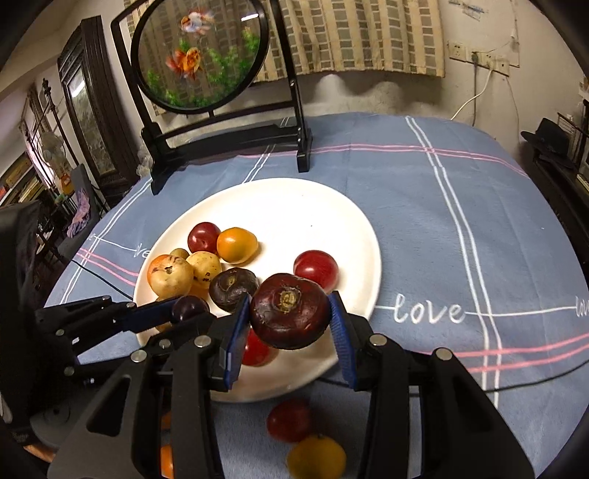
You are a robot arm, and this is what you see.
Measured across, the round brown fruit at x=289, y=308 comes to 0.040 m.
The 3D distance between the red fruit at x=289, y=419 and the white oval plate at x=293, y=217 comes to 0.209 m.
